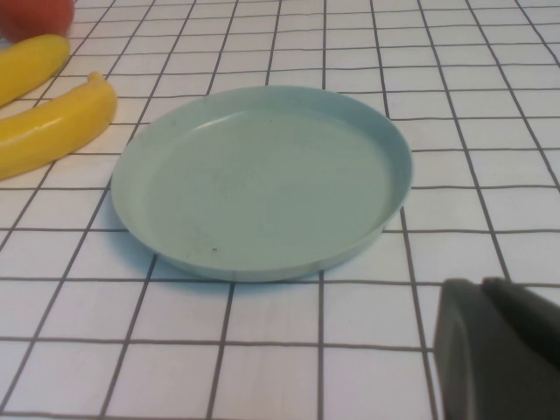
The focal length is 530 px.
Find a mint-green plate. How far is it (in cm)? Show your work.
Pixel: (254, 184)
Edge pixels: (112, 183), (410, 183)
Size in the image = 410 − 112 = 298 px
Actual size ≈ 19.5 cm
Depth = focal length × actual size ÷ size in the image = 530 × 19.5 ÷ 298 = 34.7 cm
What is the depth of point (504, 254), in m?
0.311
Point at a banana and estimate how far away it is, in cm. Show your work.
Pixel: (41, 135)
Edge pixels: (42, 105), (67, 153)
Size in the image = √((67 − 42)² + (153 − 105)²) = 54 px
Actual size ≈ 3.9 cm
Depth = focal length × actual size ÷ size in the image = 530 × 3.9 ÷ 54 = 38.3 cm
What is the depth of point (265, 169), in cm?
37.9
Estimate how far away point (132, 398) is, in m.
0.259
